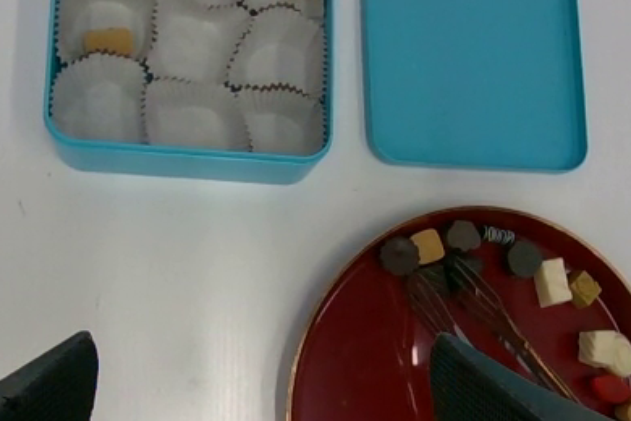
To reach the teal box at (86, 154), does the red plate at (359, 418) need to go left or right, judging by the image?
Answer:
Left
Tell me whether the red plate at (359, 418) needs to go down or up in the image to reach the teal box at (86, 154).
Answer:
Up
